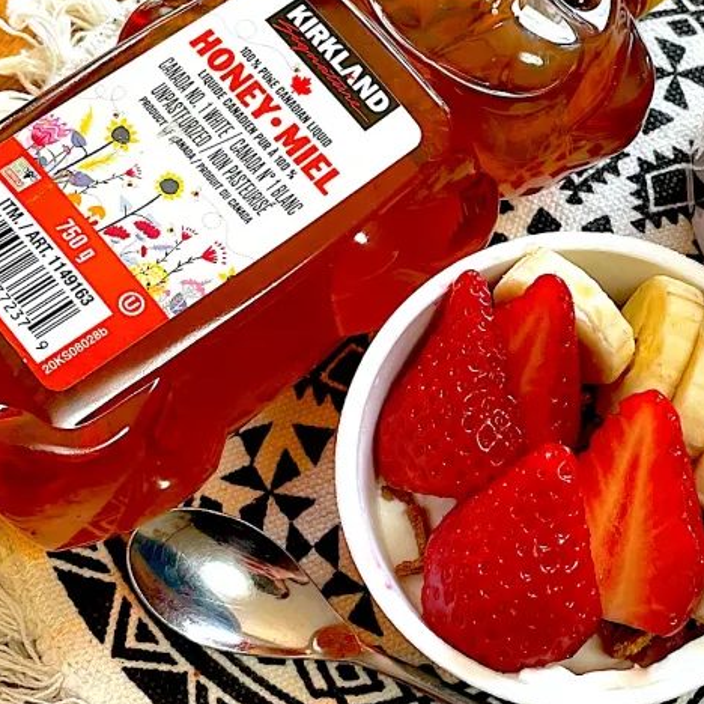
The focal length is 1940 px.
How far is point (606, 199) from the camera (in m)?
0.448
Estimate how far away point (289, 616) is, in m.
0.417
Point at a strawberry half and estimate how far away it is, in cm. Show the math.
Location: (646, 518)
Endpoints: (631, 397), (658, 635)
Span in the image = sqrt((658 - 631)**2 + (635 - 397)**2) = 240 px
True span ~ 4.8 cm
Depth = focal length * true span / span in the image = 1940 * 4.8 / 240 = 38.8 cm
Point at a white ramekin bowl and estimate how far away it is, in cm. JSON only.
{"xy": [620, 282], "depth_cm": 41.7}
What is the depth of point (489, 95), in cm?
42.2
